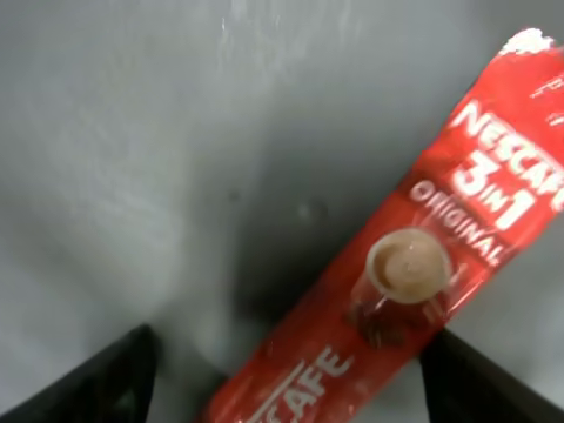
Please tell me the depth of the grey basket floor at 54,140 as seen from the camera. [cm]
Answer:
8.4 cm
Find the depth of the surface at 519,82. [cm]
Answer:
7.7 cm
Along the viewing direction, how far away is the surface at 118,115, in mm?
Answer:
83 mm
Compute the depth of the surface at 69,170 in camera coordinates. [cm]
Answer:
8.5 cm
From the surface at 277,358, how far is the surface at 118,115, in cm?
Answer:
6.5 cm
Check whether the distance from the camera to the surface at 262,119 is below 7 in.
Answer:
yes
